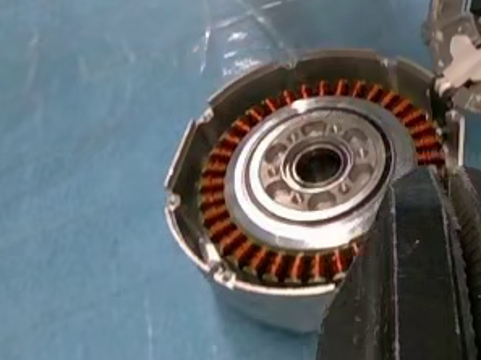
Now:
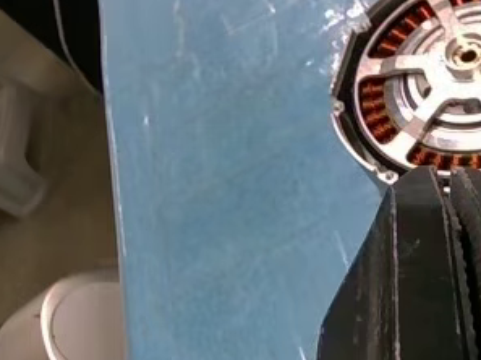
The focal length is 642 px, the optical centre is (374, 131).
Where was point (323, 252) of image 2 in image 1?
[128, 322]
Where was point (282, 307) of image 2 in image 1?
out of view
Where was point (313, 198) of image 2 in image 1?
[130, 263]
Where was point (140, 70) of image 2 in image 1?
out of view
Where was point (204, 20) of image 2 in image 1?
[60, 60]
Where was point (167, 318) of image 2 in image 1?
out of view
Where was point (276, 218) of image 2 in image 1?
[87, 279]
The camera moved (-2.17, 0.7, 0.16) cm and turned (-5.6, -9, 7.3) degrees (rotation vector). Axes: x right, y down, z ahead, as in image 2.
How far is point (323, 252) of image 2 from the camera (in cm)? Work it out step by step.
Same point in image 1: (128, 322)
Lens distortion: small
With the camera's turn undone = (128, 322) rotated by (5.6, 9, -7.3) degrees = (263, 270)
Parallax in x = 263 - 323 = -60 px
Pixels from centre = 263 - 374 = -111 px
Depth = (focal length * move right - pixels from centre * move ahead) / parallax = (642 * (-2.17) - (-111) * 0.16) / (-60) = (-1393.14 - (-17.76)) / (-60) = -1375.38 / (-60) = 22.9 cm
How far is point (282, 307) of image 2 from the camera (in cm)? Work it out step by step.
Same point in image 1: out of view, so can't triangulate
Depth by eye ~ 21.6 cm
